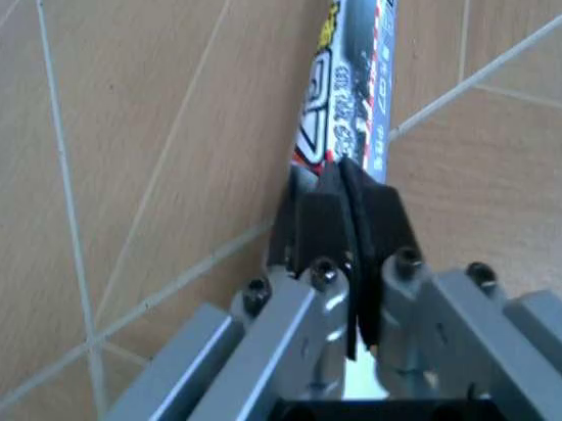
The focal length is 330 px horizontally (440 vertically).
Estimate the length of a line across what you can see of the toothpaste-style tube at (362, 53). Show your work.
True span ≈ 3.7 cm
Edge pixels: (317, 50), (393, 56)
Apparent span = sqrt((393 - 317)^2 + (56 - 50)^2) = 76 px
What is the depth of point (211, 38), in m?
0.199
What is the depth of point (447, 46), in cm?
18.6
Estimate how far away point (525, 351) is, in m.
0.062
